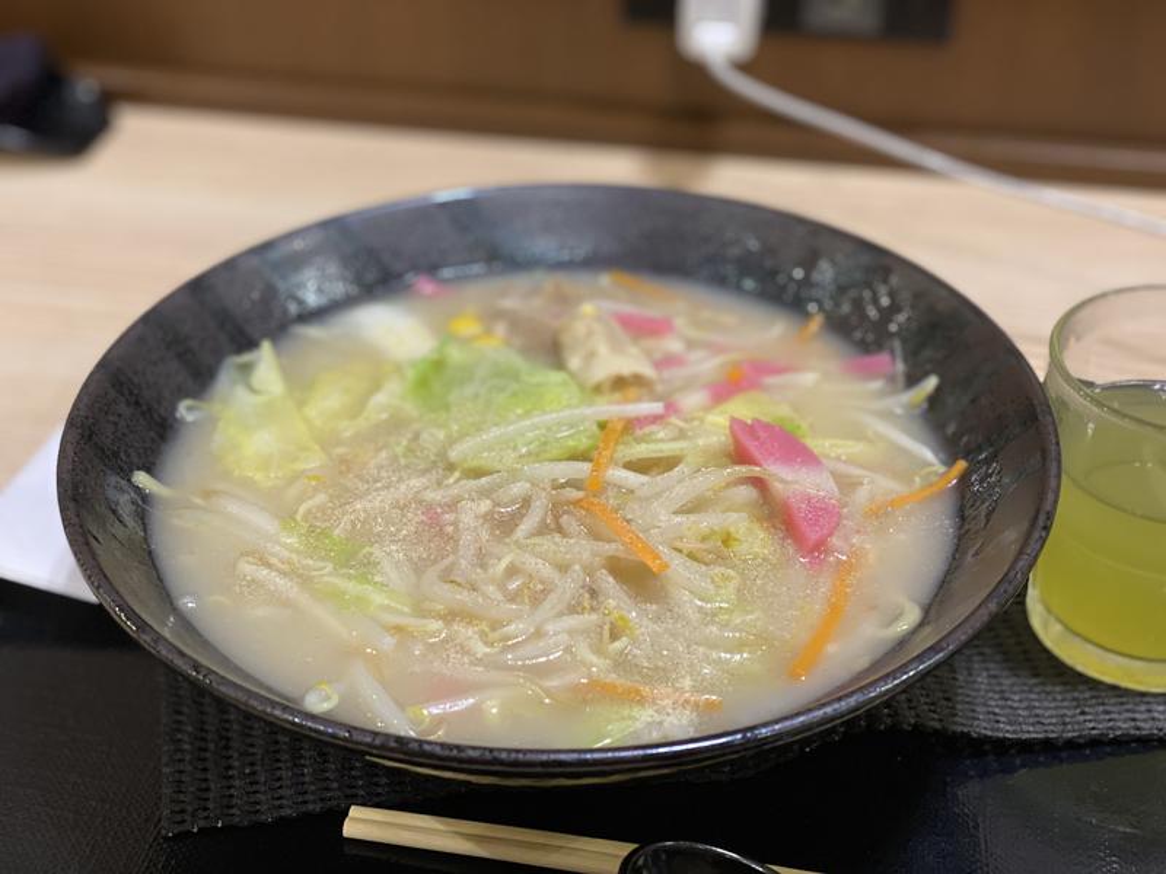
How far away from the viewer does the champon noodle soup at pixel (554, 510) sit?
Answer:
41.4 centimeters
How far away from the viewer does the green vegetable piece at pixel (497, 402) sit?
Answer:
44.6 centimeters
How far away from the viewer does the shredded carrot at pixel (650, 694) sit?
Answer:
37.3 centimeters
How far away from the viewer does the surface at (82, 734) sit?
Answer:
40.5 centimeters
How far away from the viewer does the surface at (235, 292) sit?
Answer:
47.5 centimeters
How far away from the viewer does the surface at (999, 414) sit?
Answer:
41.9 centimeters
